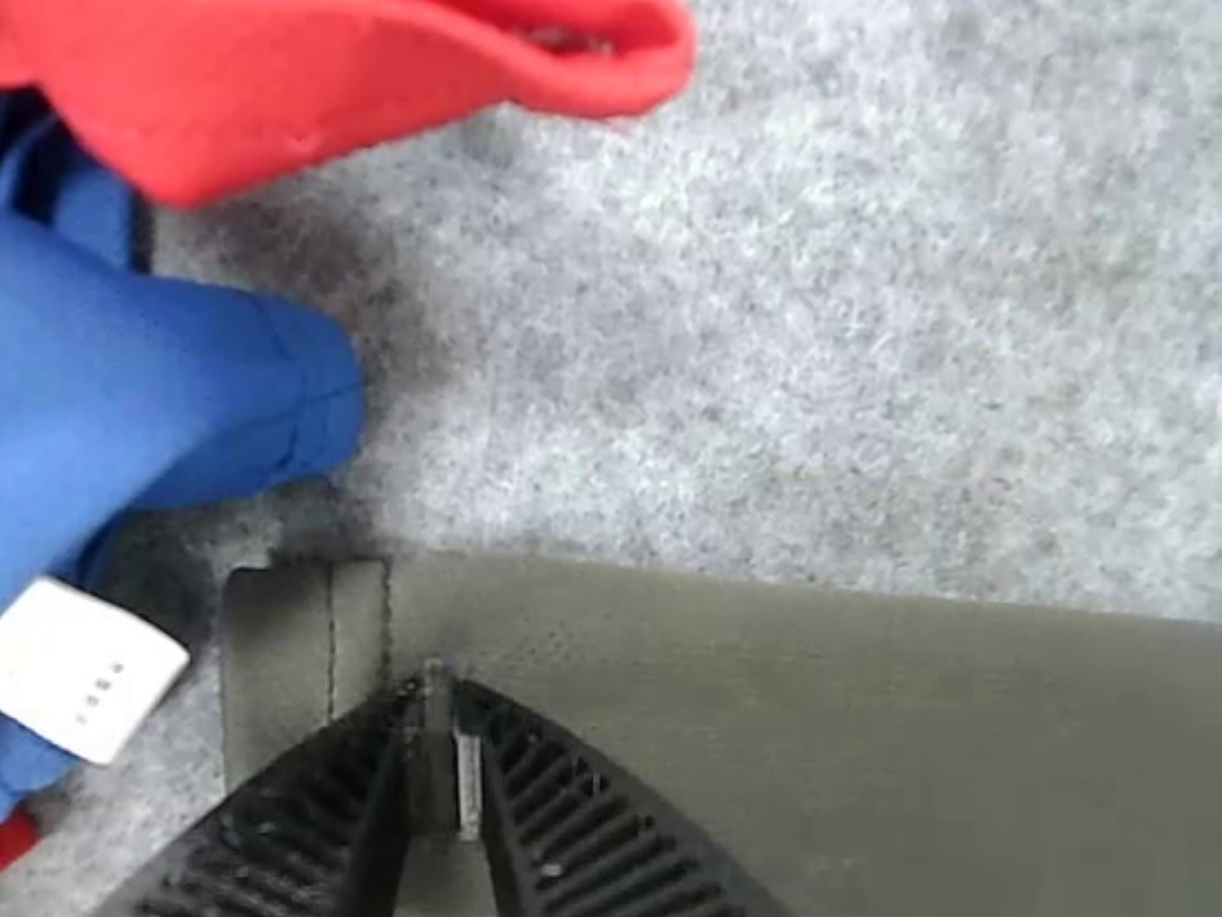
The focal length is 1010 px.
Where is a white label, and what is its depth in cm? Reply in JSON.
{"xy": [67, 672], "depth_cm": 8.9}
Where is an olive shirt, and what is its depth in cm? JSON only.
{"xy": [802, 756], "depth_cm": 12.3}
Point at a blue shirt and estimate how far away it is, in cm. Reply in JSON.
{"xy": [7, 424], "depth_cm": 8.1}
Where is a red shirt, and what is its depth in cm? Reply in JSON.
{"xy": [317, 76], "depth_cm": 7.5}
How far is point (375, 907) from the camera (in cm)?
10.2
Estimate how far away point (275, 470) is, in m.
0.10
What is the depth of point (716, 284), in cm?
12.3
